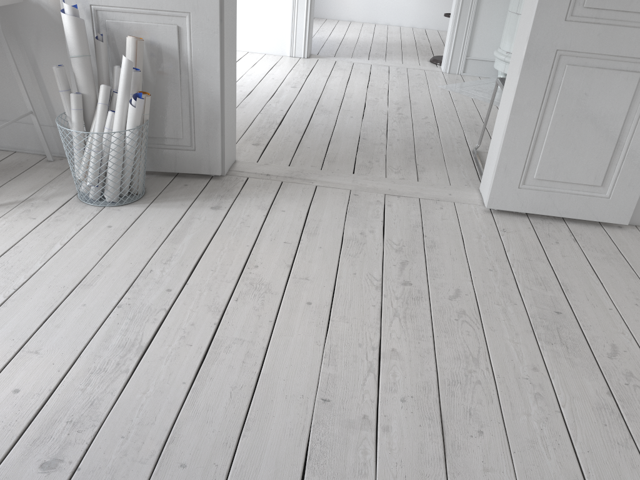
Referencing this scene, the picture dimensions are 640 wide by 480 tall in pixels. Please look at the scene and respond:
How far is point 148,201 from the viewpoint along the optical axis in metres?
2.50

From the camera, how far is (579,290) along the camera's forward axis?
6.99 ft

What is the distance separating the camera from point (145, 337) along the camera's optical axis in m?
1.70

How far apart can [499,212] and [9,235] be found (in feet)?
7.04

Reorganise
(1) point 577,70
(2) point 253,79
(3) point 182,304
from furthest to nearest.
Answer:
1. (2) point 253,79
2. (1) point 577,70
3. (3) point 182,304

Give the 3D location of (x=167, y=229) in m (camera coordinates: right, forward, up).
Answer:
(-0.63, 2.29, 0.03)

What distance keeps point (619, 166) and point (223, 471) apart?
2.15 m

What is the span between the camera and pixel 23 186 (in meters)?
2.53

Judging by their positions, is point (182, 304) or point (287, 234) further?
point (287, 234)

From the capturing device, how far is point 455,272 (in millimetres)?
2177

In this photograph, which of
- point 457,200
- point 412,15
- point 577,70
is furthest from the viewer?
point 412,15

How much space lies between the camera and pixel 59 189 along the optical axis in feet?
8.32

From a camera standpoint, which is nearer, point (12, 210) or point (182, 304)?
point (182, 304)

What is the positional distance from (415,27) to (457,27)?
2.83 meters

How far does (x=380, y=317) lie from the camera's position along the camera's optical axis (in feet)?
6.30

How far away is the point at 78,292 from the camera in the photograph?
1.87 meters

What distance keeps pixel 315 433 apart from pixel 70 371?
71 centimetres

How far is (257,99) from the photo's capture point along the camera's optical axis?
4.05 metres

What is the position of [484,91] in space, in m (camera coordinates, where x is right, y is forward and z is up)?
(1.43, 4.81, 1.27)

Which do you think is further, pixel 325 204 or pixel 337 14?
pixel 337 14

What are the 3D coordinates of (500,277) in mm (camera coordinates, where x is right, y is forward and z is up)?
(709, 2171, -153)

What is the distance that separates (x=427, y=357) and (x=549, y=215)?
1.35m

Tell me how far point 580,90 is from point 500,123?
15.2 inches
